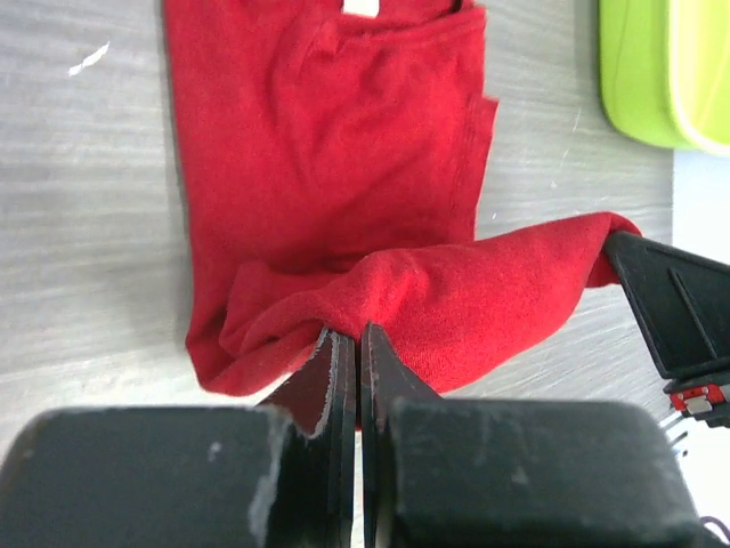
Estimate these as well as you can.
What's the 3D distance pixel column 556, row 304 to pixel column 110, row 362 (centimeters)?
22.2 centimeters
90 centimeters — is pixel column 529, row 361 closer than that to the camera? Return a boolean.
true
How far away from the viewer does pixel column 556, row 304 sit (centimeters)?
20.6 centimeters
